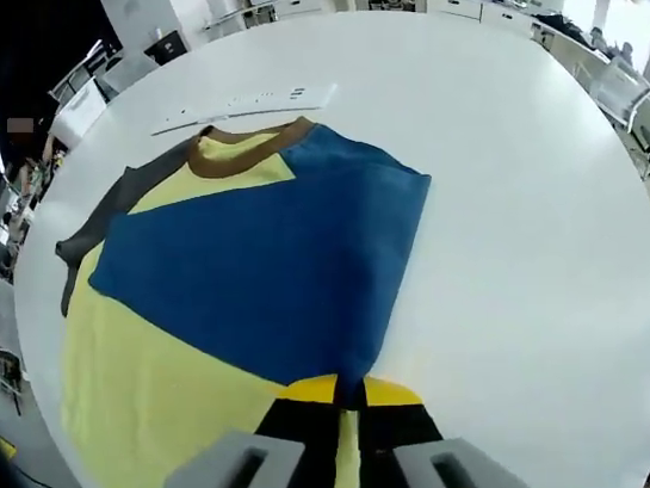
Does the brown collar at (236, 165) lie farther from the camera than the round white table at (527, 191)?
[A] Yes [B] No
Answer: [A] Yes
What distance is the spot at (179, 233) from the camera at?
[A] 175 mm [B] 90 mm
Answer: [A] 175 mm
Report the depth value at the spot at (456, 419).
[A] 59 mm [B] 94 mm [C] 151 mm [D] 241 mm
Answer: [B] 94 mm
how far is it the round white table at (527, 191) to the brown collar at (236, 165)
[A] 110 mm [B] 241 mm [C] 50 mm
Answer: [B] 241 mm
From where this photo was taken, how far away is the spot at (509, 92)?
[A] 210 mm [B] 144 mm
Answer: [A] 210 mm
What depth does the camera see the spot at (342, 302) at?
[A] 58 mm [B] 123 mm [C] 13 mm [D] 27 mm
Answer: [B] 123 mm
